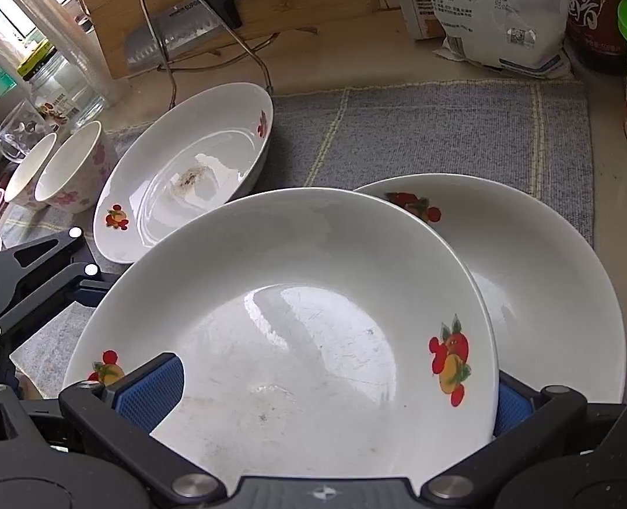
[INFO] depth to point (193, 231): 18.5 centimeters
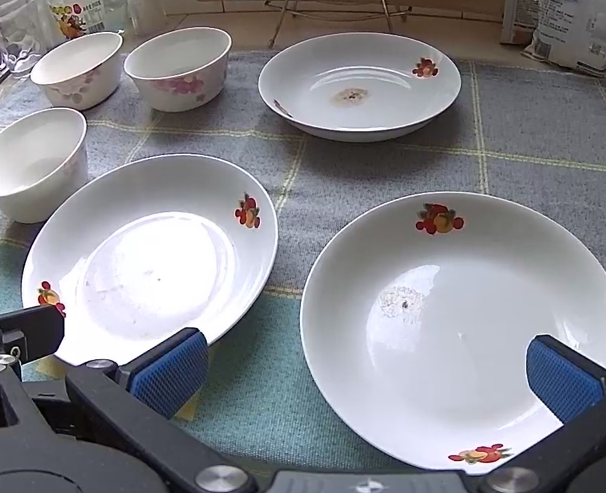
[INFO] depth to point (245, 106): 45.3 centimeters
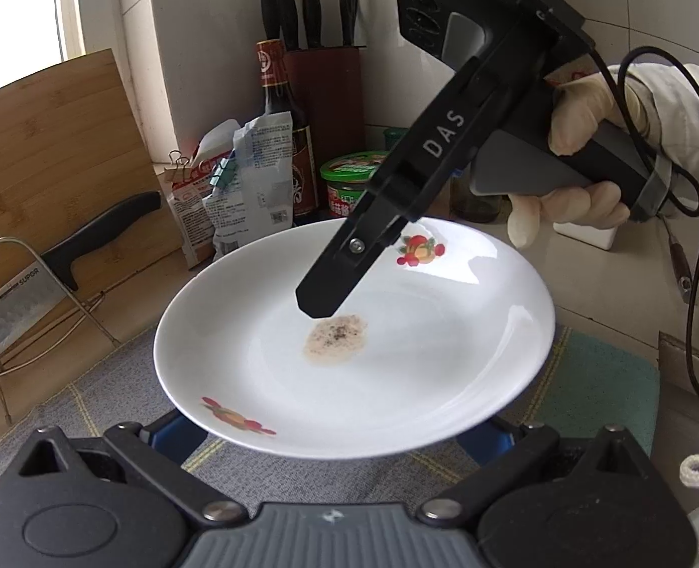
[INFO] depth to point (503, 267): 16.2 centimeters
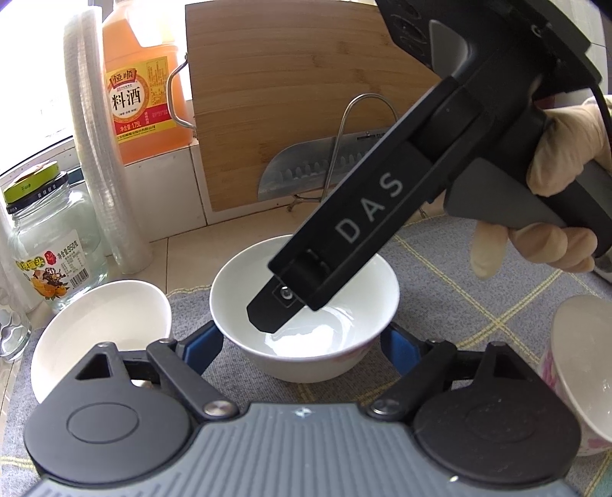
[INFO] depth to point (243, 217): 36.8 centimeters
